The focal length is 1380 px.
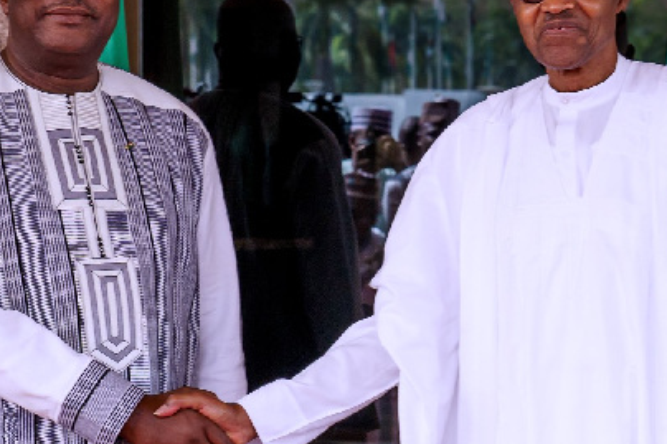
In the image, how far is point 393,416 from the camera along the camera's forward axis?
4.59 metres

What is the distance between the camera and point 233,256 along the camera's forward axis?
11.5 feet

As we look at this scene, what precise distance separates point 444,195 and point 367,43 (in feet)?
4.79

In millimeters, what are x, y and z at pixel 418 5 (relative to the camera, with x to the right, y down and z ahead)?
(280, -711, 4541)

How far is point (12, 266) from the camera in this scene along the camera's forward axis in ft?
10.2

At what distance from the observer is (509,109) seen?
3229mm

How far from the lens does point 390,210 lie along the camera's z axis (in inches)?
181

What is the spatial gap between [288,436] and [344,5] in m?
1.77

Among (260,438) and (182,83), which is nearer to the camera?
(260,438)

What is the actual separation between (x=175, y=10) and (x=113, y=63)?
78 centimetres

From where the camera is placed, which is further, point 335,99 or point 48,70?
point 335,99

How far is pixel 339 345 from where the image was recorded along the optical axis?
3394mm

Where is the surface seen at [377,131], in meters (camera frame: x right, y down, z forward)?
(0.14, -0.30, 4.58)

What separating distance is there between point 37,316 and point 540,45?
4.17 ft

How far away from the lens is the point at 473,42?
4502 millimetres

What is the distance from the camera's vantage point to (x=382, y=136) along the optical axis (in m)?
4.57

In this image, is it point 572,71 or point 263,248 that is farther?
point 263,248

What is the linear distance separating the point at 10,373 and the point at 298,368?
1628 millimetres

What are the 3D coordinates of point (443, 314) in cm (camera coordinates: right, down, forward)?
(25, 21, 316)

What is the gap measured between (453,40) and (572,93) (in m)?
1.43

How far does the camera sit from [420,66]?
4.55 meters
